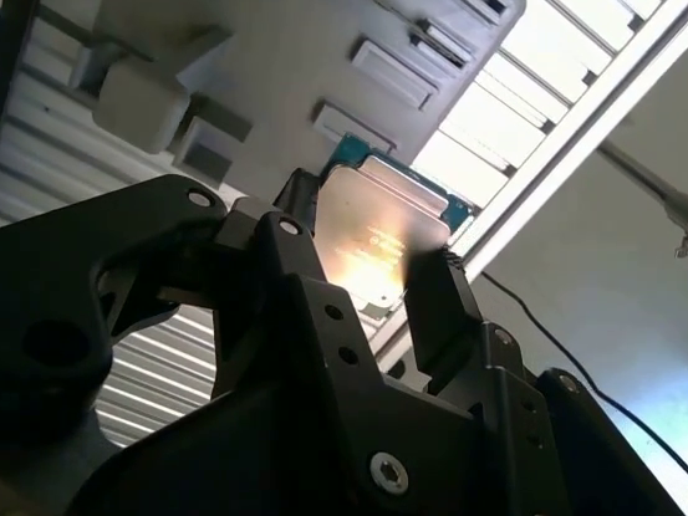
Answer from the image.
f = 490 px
can see the cpu - 1
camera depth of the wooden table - not in frame
